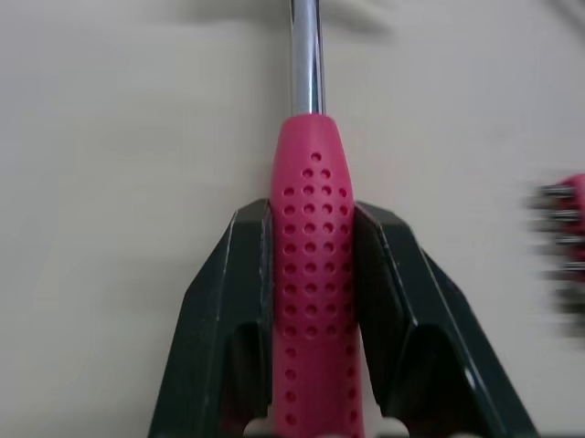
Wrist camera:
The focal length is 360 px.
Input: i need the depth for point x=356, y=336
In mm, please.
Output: 80 millimetres
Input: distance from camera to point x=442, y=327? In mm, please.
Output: 57 millimetres
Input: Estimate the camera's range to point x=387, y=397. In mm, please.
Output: 65 millimetres
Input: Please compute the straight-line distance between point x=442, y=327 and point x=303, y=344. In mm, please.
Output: 32 millimetres
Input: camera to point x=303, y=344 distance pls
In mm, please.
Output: 78 millimetres
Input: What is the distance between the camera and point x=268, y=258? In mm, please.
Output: 69 millimetres
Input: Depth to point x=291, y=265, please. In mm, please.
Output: 81 millimetres
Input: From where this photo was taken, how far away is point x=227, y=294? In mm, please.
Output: 62 millimetres
